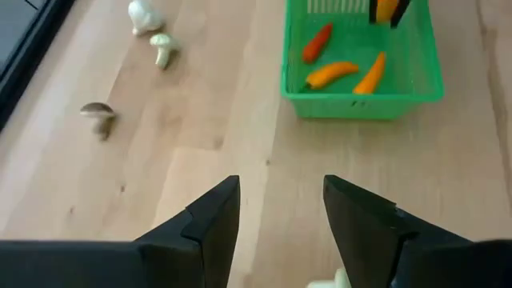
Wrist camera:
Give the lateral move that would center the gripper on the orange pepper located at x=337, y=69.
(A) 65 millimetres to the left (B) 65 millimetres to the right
B
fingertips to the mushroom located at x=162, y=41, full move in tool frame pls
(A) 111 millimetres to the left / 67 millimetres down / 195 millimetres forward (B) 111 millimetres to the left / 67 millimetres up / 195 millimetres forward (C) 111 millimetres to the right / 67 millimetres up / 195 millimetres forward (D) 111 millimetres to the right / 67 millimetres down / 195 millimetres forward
B
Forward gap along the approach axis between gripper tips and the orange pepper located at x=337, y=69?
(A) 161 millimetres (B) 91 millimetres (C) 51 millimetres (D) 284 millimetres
A
